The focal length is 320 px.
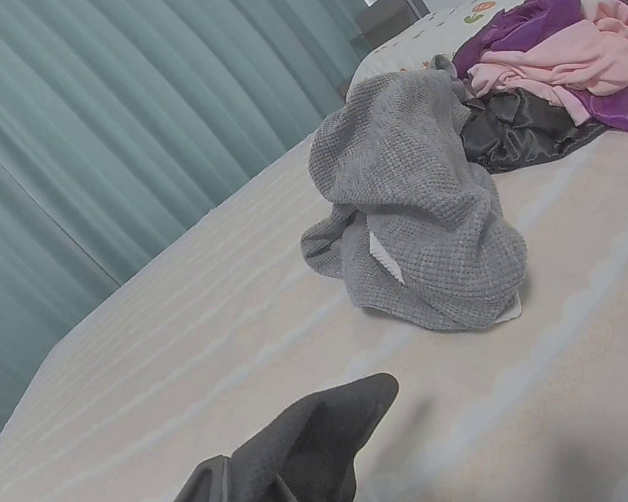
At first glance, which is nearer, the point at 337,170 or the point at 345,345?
the point at 345,345

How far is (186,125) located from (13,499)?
1319mm

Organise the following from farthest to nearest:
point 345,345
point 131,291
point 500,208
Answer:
point 131,291 > point 500,208 > point 345,345

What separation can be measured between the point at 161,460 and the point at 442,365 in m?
0.226

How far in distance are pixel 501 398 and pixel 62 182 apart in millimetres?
1532

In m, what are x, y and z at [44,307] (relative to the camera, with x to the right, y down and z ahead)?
(-1.325, 0.249, 1.181)

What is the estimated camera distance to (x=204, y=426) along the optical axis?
0.712 ft

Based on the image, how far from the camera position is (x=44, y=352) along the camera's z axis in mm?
1237

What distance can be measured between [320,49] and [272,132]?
448mm

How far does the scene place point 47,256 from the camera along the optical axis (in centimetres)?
112.8

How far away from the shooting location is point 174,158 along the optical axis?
122.2 cm

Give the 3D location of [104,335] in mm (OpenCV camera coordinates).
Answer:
(-484, 191, 610)

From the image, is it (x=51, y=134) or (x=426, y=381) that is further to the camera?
(x=51, y=134)

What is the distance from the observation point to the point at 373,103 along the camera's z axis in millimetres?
243

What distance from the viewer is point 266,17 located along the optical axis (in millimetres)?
1191

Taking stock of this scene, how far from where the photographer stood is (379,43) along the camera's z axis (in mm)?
1287

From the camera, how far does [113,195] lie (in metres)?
1.174

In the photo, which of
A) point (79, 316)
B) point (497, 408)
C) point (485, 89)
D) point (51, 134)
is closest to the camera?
point (497, 408)

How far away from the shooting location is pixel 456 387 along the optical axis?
6.13 inches

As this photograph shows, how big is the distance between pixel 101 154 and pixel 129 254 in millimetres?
466

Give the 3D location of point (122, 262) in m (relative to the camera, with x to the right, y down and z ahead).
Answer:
(-0.866, 0.035, 1.267)

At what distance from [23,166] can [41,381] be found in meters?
0.962

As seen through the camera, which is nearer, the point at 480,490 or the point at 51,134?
the point at 480,490
